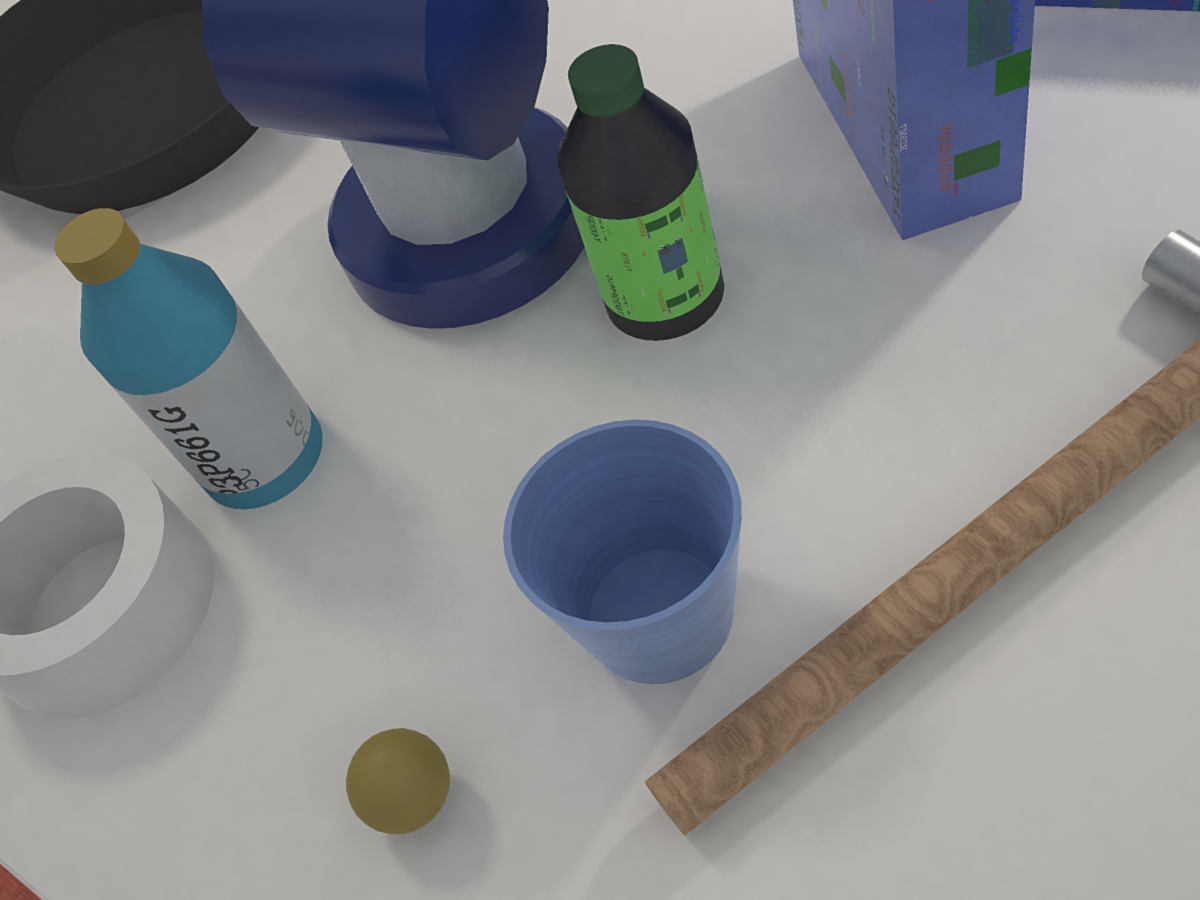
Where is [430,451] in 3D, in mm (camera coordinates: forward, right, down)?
(612, -83, 1)

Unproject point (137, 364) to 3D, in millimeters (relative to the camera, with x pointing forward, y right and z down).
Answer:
(526, -194, -36)

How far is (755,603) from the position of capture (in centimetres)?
52.7

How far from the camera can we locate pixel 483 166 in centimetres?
61.5

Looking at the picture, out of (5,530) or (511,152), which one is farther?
(511,152)

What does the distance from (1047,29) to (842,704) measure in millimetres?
411

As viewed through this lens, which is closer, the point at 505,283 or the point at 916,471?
the point at 916,471

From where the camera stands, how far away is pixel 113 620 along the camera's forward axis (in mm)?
537

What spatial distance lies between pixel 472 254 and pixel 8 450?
0.910 ft

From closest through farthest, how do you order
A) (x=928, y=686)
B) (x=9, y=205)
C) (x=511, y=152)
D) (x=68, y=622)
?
1. (x=928, y=686)
2. (x=68, y=622)
3. (x=511, y=152)
4. (x=9, y=205)

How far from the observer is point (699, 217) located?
573 millimetres

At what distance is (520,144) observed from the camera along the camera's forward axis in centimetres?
65.5

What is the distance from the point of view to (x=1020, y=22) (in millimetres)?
531

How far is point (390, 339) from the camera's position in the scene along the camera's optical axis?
0.66 m

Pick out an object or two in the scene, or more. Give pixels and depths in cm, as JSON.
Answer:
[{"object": "cup", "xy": [631, 546], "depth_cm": 54.4}, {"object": "ball", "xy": [397, 781], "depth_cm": 47.6}]

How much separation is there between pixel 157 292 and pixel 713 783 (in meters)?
0.30

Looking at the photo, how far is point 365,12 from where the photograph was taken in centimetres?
52.3

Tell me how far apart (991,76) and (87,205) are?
1.726ft
